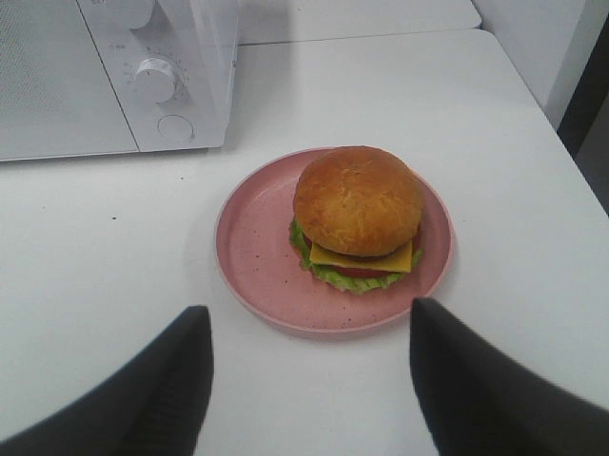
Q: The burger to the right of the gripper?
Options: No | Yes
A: Yes
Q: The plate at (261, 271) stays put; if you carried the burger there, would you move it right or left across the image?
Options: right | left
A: left
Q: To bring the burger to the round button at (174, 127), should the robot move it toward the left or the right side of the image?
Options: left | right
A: left
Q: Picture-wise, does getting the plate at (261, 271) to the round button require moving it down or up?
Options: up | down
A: up
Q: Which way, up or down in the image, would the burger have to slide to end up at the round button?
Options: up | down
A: up
